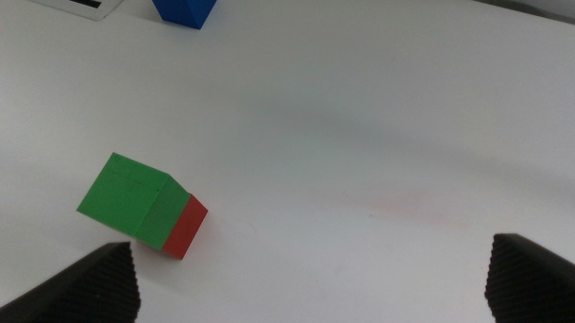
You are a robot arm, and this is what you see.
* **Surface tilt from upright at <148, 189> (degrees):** 85
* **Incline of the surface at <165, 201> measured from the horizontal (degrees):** 89
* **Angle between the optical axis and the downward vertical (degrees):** 24
